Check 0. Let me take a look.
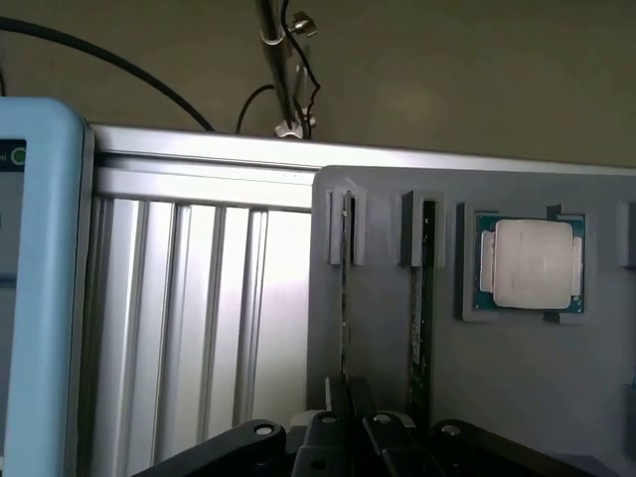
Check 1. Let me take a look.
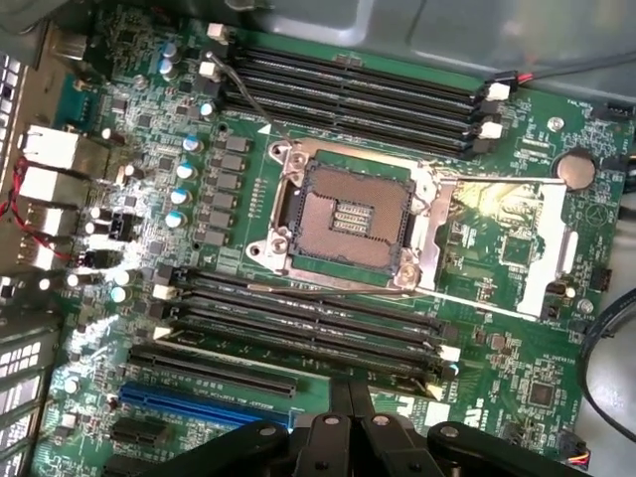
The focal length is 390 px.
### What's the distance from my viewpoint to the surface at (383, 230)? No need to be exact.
The scene depth at the surface at (383, 230) is 212 mm.

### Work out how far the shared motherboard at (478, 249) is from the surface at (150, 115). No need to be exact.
The distance of the shared motherboard at (478, 249) from the surface at (150, 115) is about 196 mm.

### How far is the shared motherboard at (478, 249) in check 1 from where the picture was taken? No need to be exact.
The camera is separated from the shared motherboard at (478, 249) in check 1 by 214 mm.

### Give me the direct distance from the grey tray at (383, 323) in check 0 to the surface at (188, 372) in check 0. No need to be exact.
The distance separating the grey tray at (383, 323) in check 0 and the surface at (188, 372) in check 0 is roughly 103 mm.

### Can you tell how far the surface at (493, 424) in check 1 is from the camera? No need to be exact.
The depth of the surface at (493, 424) in check 1 is 211 mm.

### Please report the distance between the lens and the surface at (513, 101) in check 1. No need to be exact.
The surface at (513, 101) in check 1 is at a depth of 215 mm.

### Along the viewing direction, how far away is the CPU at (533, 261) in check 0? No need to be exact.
Measured from the camera, the CPU at (533, 261) in check 0 is 183 mm away.

